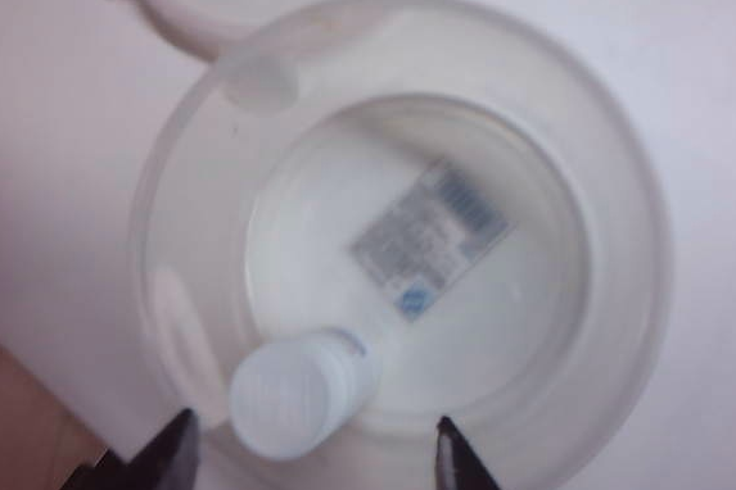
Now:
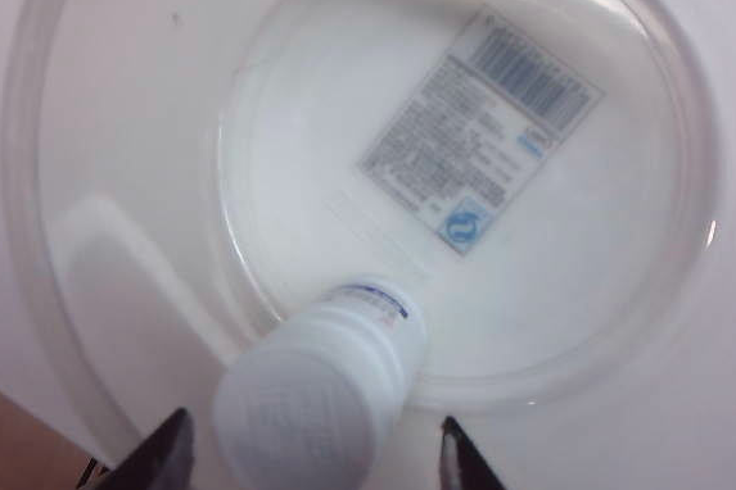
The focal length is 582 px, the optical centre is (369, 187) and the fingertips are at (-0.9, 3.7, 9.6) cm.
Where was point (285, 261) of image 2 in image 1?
[284, 309]
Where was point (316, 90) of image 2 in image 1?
[324, 193]
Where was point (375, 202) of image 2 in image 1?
[355, 275]
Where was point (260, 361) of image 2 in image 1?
[264, 356]
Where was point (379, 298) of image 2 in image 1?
[348, 340]
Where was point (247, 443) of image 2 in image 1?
[248, 407]
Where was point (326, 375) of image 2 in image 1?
[307, 369]
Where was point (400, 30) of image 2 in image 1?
[387, 161]
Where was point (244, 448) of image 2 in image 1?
[246, 407]
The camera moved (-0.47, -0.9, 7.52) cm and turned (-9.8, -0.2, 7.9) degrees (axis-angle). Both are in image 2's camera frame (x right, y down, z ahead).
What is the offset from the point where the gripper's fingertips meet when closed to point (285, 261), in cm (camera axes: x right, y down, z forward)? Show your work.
In image 1: (284, 309)
Lens distortion: small
With the camera's turn undone = (284, 309) rotated by (9.8, 0.2, -7.9) degrees = (298, 218)
Shift in y = 218 - 261 = -43 px
Pixels from centre = 218 - 187 = 31 px
Depth = (focal length * move down - pixels from centre * move ahead) / shift = (582 * (-0.9) - 31 * 7.52) / (-43) = (-523.8 - 233.12) / (-43) = -756.92 / (-43) = 17.6 cm
Right of the camera = (x - centre x) * depth / focal length = (285 - 369) * 17.6 / 582 = -2.5 cm
Down from the camera = (y - centre y) * depth / focal length = (261 - 187) * 17.6 / 582 = 2.2 cm
Offset = (right, down, depth) - fingertips = (-2.5, 2.2, 17.6) - (-0.9, 3.7, 9.6) = (-1.6, -1.5, 8.0) cm
Would the fingertips close on that exact spot? no
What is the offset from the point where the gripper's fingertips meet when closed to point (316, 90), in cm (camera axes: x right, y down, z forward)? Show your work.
In image 1: (324, 193)
Lens distortion: small
With the camera's turn undone = (324, 193) rotated by (9.8, 0.2, -7.9) degrees = (320, 99)
Shift in y = 99 - 90 = 9 px, too small to triangulate
Estimated depth ~ 17.8 cm
Right of the camera = (x - centre x) * depth / focal length = (316 - 369) * 17.8 / 582 = -1.6 cm
Down from the camera = (y - centre y) * depth / focal length = (90 - 187) * 17.8 / 582 = -3.0 cm
Offset = (right, down, depth) - fingertips = (-1.6, -3.0, 17.8) - (-0.9, 3.7, 9.6) = (-0.7, -6.7, 8.2) cm
Would the fingertips close on that exact spot? no
